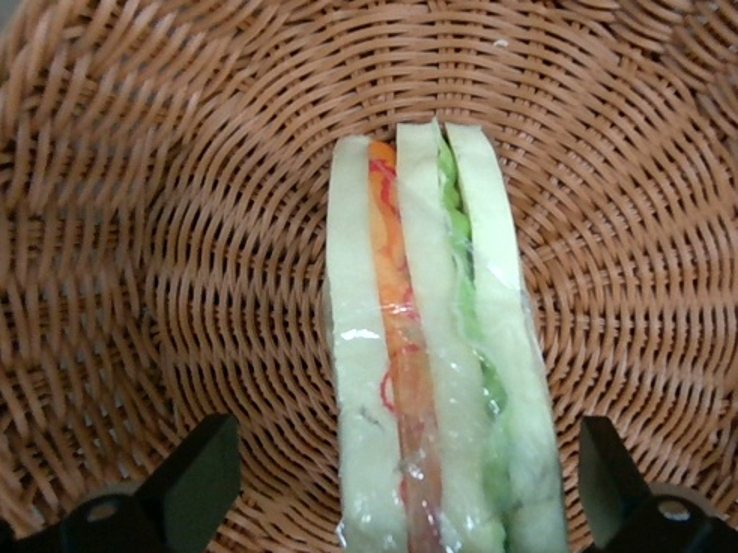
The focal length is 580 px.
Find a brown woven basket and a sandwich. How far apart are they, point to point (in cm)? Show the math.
Brown woven basket: pixel (152, 172), depth ≈ 20.1 cm
Sandwich: pixel (430, 429), depth ≈ 12.5 cm
Difference across the image ≈ 11.9 cm
Depth difference = 20.1 − 12.5 = 7.6 cm
Straight-line distance = √(difference across the image² + depth difference²) = √(11.9² + 7.6²) = 14.1 cm
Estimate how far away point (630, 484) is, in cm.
11.4
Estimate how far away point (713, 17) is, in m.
0.17
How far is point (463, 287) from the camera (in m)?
0.14
